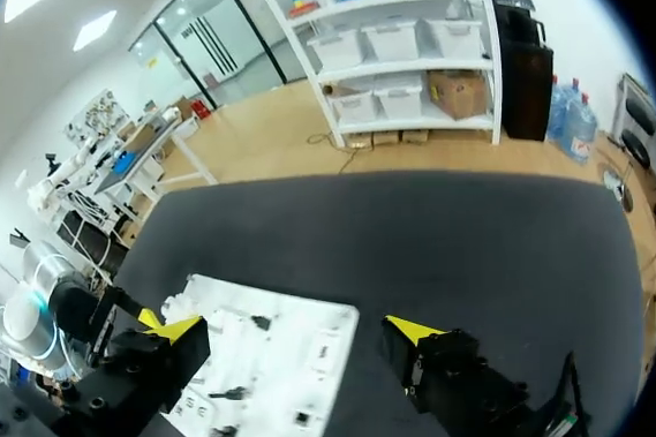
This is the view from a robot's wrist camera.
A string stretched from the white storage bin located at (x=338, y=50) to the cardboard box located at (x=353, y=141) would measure sixty-five centimetres.
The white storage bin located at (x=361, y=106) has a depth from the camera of one hundred thirty-two centimetres.
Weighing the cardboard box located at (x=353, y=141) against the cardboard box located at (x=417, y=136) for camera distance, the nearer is the cardboard box located at (x=417, y=136).
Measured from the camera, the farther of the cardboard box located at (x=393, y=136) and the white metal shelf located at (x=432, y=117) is the cardboard box.
